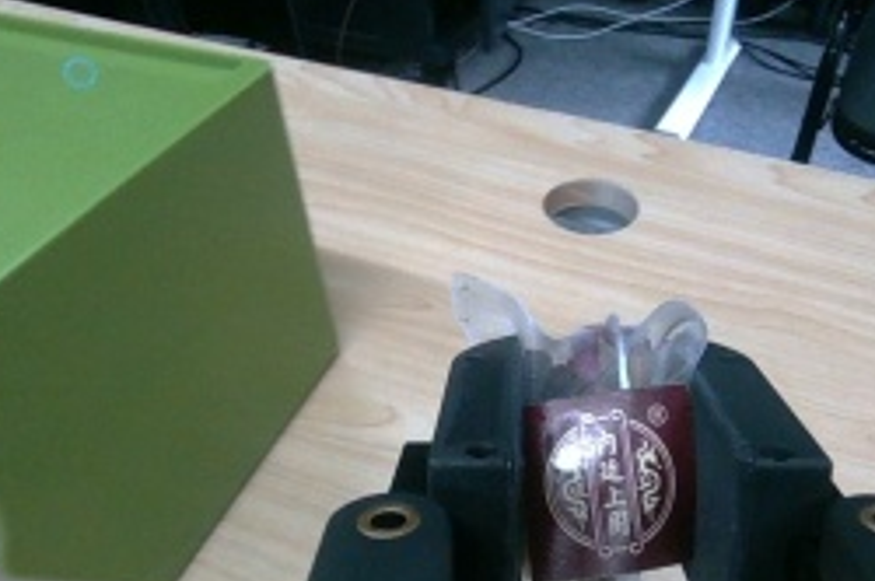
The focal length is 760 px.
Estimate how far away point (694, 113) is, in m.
1.584
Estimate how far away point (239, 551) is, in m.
0.263
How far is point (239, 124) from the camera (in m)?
0.228
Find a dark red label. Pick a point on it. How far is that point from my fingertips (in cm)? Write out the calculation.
Where the fingertips would meet: at (580, 414), depth ≈ 11.2 cm
Dark red label: at (610, 449), depth ≈ 8.9 cm
Ahead = object depth − fingertip depth = 8.9 − 11.2 = -2.3 cm
Right of the fingertips ≈ 0.2 cm
Down from the fingertips ≈ 0.3 cm
Distance = √(ahead² + right² + down²) = √((-2.3)² + 0.2² + 0.3²) = 2.3 cm
